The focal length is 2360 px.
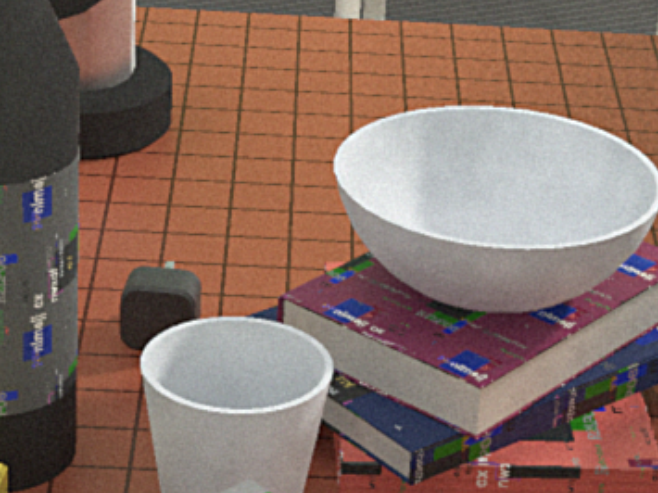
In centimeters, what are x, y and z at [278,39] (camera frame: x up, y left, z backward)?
(13.4, 3.2, -152.7)

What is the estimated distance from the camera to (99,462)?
1.068 meters

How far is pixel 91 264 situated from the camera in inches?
48.70

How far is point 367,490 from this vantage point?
1.047 m

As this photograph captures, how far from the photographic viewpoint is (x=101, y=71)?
1348 mm

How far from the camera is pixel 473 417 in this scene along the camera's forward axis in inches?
40.53

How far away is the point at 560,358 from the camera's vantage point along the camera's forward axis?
106.8 centimetres

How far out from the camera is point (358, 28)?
1552 millimetres

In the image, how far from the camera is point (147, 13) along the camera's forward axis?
5.099 ft

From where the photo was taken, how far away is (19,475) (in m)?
1.040
